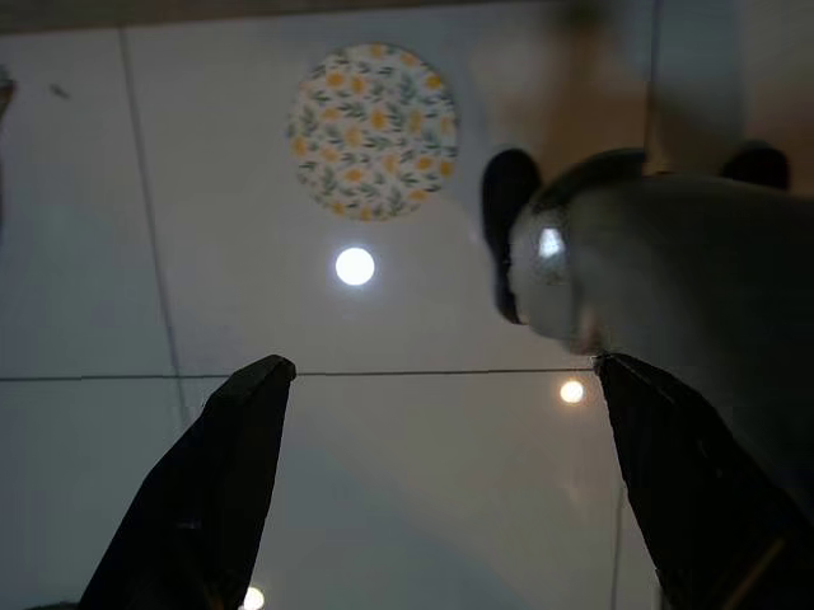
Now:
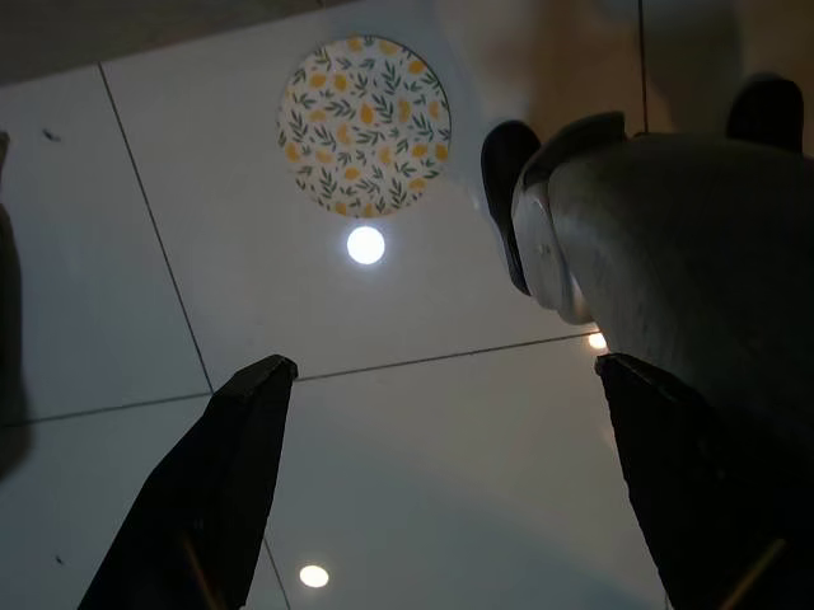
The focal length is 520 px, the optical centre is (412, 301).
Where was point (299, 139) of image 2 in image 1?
[308, 134]
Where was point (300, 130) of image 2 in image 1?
[310, 125]
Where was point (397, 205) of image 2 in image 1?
[394, 213]
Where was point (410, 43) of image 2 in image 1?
[430, 59]
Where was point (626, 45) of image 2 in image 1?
[636, 94]
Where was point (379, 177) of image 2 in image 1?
[381, 183]
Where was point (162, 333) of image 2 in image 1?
[135, 307]
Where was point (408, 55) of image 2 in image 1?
[427, 70]
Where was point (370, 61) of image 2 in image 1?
[389, 70]
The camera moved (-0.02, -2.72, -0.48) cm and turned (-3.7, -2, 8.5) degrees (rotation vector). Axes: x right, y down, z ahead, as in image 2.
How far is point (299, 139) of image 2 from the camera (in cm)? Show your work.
In image 1: (308, 134)
Lens distortion: small
With the camera's turn undone = (308, 134) rotated by (3.7, 2, -8.5) degrees = (298, 114)
Disparity in y = 114 - 139 = -25 px
Pixels from centre = 114 - 301 = -187 px
Depth = (focal length * move down - pixels from centre * move ahead) / disparity = (520 * (-2.72) - (-187) * (-0.48)) / (-25) = (-1414.4 - 89.76) / (-25) = -1504.16 / (-25) = 60.2 cm
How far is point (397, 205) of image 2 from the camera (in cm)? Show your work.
In image 1: (394, 213)
Lens distortion: small
With the camera's turn undone = (394, 213) rotated by (3.7, 2, -8.5) degrees = (397, 181)
Disparity in y = 181 - 205 = -24 px
Pixels from centre = 181 - 301 = -120 px
Depth = (focal length * move down - pixels from centre * move ahead) / disparity = (520 * (-2.72) - (-120) * (-0.48)) / (-24) = (-1414.4 - 57.6) / (-24) = -1472 / (-24) = 61.3 cm
